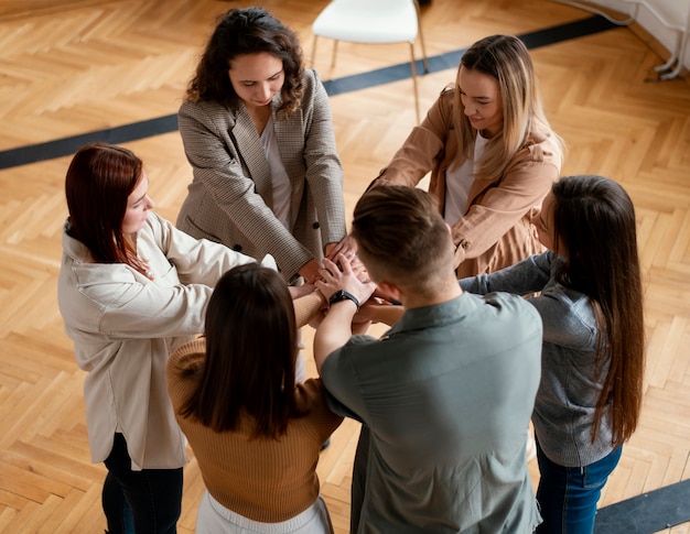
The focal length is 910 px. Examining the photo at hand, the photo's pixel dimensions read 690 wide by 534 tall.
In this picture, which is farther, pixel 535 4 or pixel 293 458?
pixel 535 4

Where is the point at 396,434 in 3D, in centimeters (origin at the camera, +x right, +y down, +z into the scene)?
(9, 30, 162)

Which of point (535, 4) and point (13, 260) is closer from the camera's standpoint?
point (13, 260)

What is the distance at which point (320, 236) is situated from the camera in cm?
278

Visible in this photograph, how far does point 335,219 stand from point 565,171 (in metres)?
2.05

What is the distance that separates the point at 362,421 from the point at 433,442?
159 millimetres

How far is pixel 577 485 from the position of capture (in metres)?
2.19

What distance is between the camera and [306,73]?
2574 mm

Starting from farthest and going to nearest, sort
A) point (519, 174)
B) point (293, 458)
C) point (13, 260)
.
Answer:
1. point (13, 260)
2. point (519, 174)
3. point (293, 458)

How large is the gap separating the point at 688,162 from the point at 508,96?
2418 mm

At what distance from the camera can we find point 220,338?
163cm

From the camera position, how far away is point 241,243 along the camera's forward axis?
8.89ft

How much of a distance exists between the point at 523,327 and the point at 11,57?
4480mm

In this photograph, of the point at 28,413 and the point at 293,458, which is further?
the point at 28,413

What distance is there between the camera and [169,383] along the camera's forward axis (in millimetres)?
1808

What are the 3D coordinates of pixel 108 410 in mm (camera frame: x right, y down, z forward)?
(-573, 347, 2209)

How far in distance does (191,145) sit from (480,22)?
11.3 feet

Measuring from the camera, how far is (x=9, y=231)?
4.13 metres

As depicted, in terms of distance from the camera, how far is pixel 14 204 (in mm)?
4289

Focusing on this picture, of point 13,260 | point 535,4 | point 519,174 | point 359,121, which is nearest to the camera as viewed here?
point 519,174

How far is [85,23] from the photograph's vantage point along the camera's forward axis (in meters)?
5.61

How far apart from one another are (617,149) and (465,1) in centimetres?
174

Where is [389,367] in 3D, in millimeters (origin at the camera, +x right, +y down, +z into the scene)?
(77, 174, 1582)
